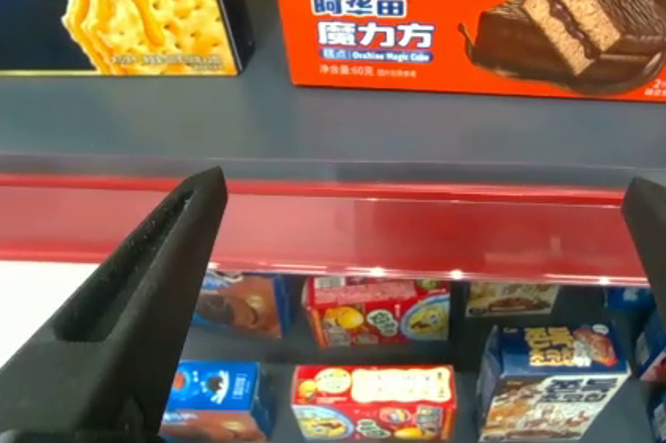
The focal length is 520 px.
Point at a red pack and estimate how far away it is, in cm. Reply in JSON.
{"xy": [357, 402], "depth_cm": 46.8}
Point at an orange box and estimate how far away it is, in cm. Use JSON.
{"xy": [570, 14], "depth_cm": 21.6}
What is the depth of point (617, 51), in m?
0.226
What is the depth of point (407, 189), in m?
0.208
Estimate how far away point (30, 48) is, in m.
0.236
